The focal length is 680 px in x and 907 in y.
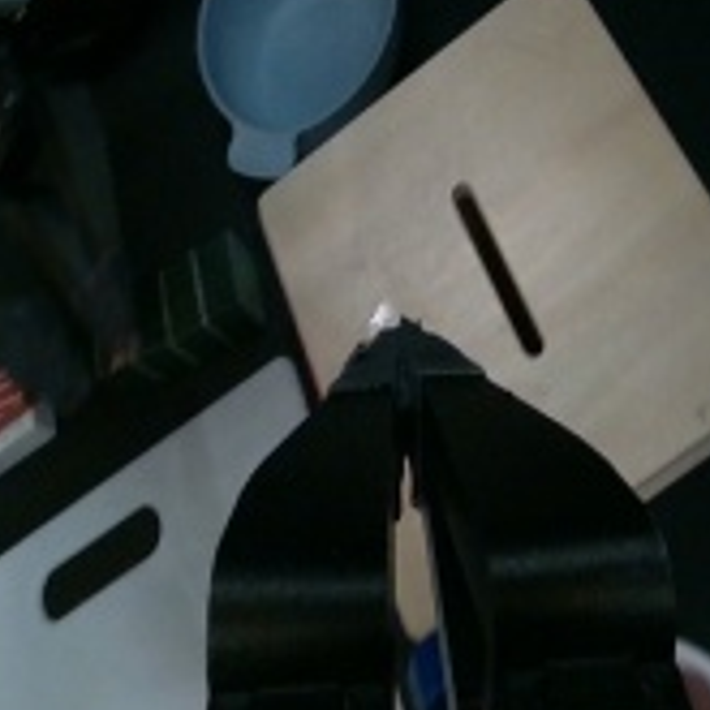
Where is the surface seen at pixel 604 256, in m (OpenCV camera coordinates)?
(0.092, -0.027, 0.246)

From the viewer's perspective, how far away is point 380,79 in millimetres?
373

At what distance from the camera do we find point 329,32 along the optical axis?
0.417m

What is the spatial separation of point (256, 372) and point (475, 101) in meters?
0.192

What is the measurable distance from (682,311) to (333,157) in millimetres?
145

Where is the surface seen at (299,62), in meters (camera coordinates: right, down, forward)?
(-0.036, -0.139, 0.419)

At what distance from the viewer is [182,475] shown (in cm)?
40.6

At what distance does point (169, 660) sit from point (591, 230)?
28.3cm

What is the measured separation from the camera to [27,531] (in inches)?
16.84

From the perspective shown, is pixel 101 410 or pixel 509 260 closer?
pixel 509 260

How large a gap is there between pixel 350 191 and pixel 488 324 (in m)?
0.073

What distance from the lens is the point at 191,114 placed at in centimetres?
45.0

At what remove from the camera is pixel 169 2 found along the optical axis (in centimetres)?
47.5

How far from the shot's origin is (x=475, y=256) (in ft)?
0.853

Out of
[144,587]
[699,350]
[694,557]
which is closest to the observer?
[699,350]

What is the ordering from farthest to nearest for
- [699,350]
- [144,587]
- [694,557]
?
[144,587], [694,557], [699,350]

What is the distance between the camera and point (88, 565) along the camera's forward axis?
41.1 centimetres

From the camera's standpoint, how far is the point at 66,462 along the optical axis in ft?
1.411

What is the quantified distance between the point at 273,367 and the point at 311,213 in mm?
132

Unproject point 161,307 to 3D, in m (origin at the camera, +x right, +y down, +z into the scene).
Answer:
(-0.111, -0.021, 0.390)

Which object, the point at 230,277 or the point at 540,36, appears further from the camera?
the point at 230,277

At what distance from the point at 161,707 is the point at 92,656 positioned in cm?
5.0
